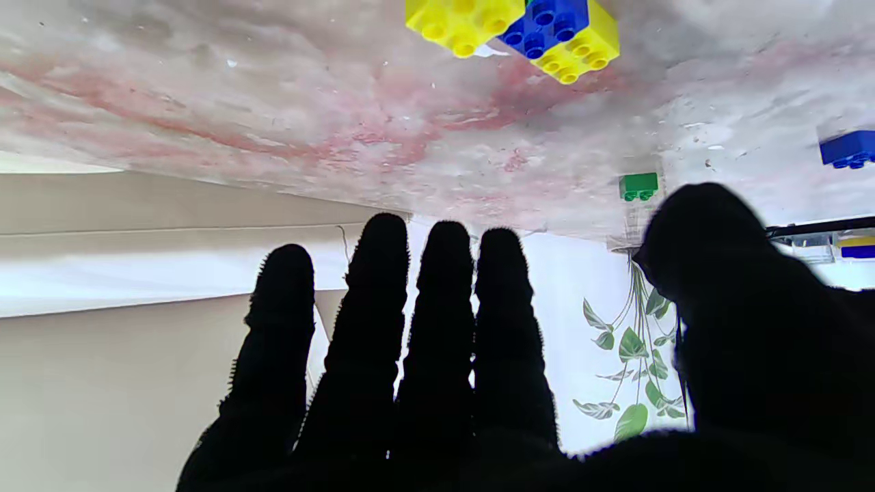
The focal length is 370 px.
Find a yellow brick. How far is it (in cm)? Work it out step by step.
Pixel: (456, 22)
Edge pixels: (410, 29), (506, 29)
Size in the image = 506 - 410 = 96 px
Actual size ≈ 3.6 cm
Depth = focal length * actual size / size in the image = 370 * 3.6 / 96 = 13.9 cm
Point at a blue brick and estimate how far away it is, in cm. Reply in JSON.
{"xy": [554, 19], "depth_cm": 16.6}
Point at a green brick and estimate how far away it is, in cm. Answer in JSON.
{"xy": [639, 185], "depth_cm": 41.8}
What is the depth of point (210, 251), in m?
0.428
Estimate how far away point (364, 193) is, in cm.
49.4
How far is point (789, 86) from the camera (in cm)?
24.6
